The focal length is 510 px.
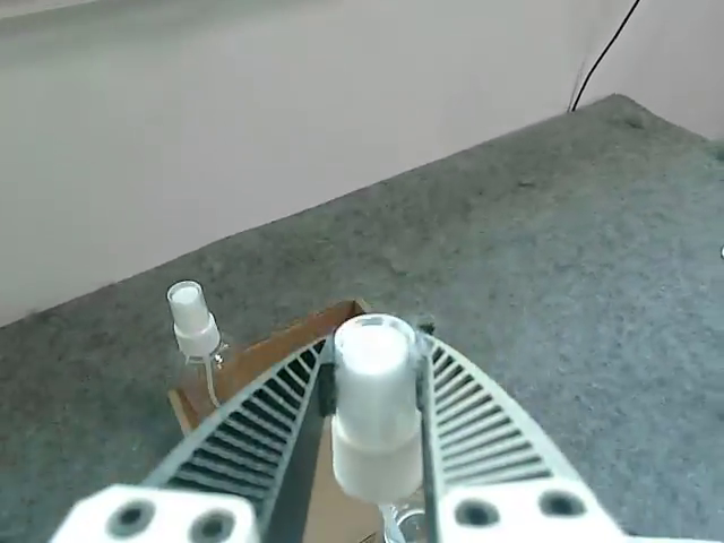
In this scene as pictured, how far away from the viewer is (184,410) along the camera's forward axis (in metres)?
0.337

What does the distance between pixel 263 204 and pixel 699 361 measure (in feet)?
1.330

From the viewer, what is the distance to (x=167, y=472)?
0.284 ft

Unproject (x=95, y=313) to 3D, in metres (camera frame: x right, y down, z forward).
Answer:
(-0.238, 0.039, 0.459)

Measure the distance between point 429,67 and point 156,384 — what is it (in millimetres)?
401

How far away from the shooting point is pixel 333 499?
327mm

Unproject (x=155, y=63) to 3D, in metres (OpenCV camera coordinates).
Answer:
(-0.161, -0.161, 0.400)

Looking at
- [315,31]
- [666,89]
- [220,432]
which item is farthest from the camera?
[666,89]

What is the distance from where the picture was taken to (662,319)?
0.421 metres

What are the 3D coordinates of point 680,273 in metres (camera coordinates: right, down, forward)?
(0.285, 0.003, 0.458)

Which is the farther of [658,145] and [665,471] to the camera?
[658,145]

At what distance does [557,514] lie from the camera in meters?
0.075

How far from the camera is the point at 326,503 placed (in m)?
0.326

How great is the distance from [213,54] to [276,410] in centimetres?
38.7

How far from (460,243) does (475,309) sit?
87 millimetres

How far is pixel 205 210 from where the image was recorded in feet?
1.621

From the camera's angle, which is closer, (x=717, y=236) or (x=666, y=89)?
(x=717, y=236)

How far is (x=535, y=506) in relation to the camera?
2.92 inches

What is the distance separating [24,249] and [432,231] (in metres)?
0.366

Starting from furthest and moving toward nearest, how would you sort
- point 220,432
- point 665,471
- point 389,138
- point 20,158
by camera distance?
point 389,138 > point 20,158 > point 665,471 > point 220,432

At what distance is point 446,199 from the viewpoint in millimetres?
558

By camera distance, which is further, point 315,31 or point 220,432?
point 315,31

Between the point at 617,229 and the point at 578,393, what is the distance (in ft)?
0.682
